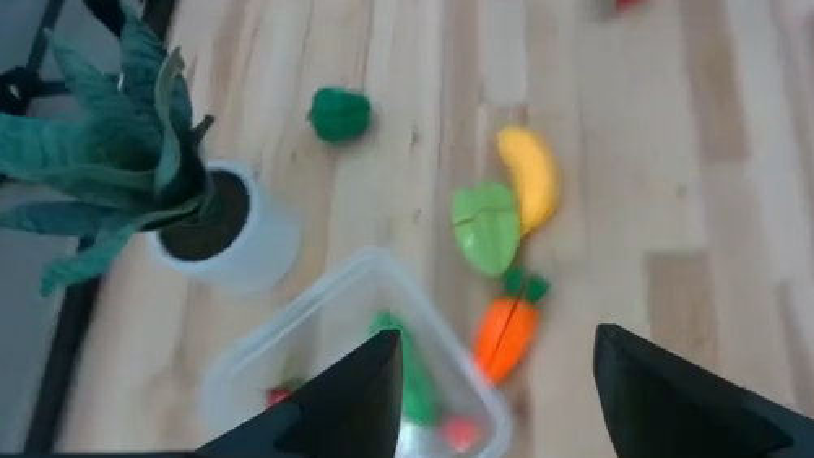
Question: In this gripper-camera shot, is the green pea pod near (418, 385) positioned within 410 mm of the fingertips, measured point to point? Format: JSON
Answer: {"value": true}

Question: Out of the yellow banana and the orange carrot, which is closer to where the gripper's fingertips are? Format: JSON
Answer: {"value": "orange carrot"}

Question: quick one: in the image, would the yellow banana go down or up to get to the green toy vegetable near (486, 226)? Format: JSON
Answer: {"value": "down"}

